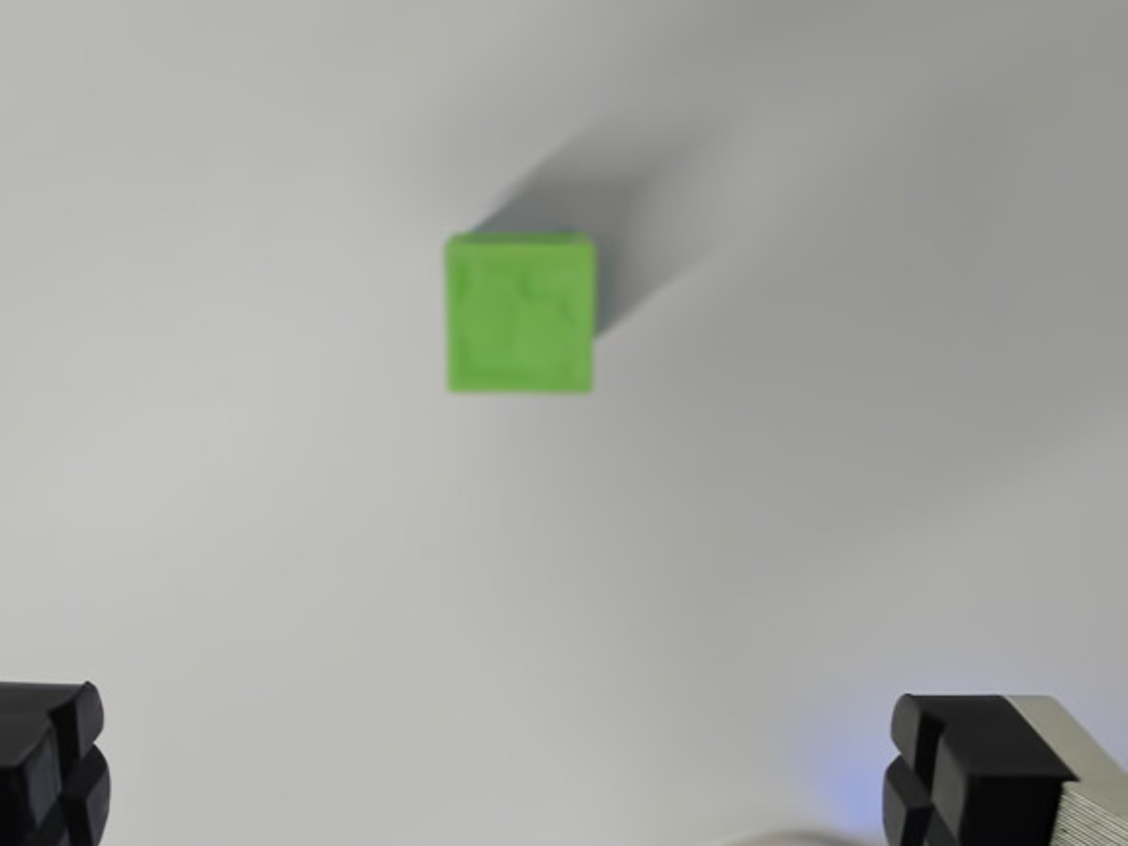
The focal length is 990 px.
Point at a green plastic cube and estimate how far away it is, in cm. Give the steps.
Location: (517, 290)
Endpoints: (448, 312), (593, 312)
Span in pixels = 593 - 448 = 145 px
True span ~ 5.2 cm
Depth = focal length * true span / span in pixels = 990 * 5.2 / 145 = 35.5 cm
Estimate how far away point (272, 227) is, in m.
0.45
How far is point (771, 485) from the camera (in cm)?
48.4
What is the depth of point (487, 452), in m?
0.48
